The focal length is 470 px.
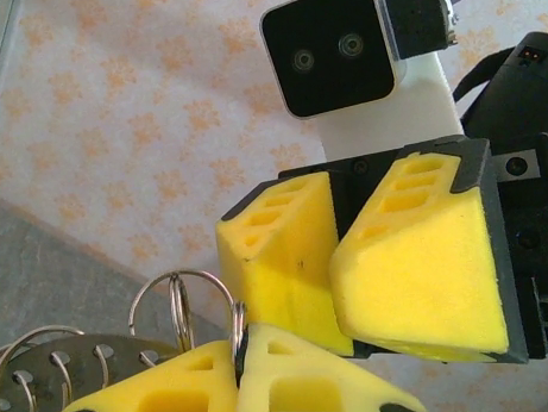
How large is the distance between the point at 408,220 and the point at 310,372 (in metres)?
0.038

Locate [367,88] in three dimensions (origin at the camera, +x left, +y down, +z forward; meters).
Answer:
(-0.033, -0.042, 0.168)

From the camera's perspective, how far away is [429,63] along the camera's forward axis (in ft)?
0.541

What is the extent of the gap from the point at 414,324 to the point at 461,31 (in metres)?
0.593

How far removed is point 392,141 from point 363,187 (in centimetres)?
2.5

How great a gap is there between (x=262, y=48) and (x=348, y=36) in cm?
49.7

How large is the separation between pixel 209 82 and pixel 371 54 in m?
0.526

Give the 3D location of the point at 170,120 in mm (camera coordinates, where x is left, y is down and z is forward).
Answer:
(155, -127, 685)

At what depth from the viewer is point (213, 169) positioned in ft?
2.309

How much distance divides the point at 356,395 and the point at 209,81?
63.1 cm

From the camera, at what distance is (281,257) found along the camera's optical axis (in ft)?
0.371

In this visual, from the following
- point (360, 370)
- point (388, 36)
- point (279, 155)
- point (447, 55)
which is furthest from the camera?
point (279, 155)

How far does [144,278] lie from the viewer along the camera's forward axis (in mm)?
787

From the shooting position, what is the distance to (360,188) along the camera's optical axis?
0.170m

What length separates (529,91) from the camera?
209mm

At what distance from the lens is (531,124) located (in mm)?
207

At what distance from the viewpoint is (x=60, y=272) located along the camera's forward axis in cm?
67.1

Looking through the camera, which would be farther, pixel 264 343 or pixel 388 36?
pixel 388 36

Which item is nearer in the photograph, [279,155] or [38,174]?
[279,155]

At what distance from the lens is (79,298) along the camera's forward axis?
25.43 inches

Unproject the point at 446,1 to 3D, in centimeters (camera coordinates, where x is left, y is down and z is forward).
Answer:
(-5.6, -6.6, 15.3)

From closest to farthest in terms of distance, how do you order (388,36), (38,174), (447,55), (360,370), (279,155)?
(360,370), (388,36), (447,55), (279,155), (38,174)

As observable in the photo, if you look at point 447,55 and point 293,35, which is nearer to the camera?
point 293,35
